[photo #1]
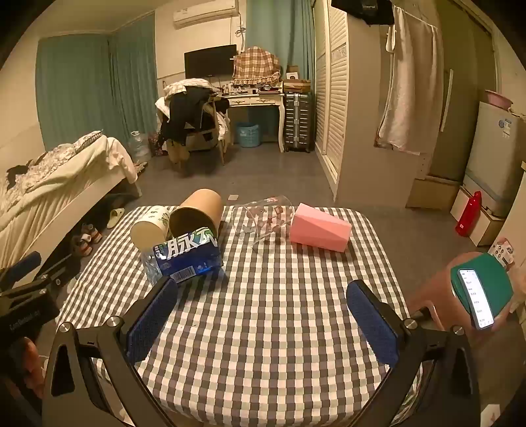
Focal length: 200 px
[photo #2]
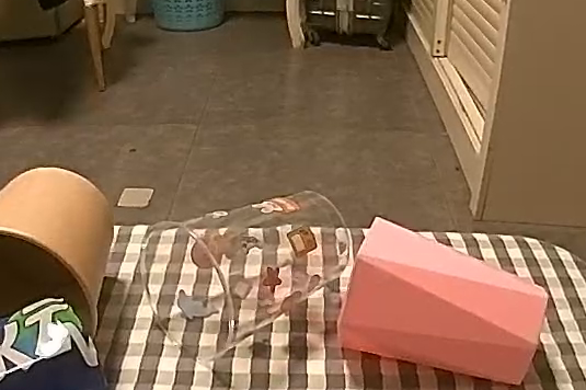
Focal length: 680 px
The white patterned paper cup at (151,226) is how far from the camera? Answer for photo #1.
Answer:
It's roughly 309 mm from the lens.
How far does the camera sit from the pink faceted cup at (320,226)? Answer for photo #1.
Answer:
About 313 mm.
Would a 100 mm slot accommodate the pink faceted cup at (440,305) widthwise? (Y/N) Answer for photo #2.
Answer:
Y
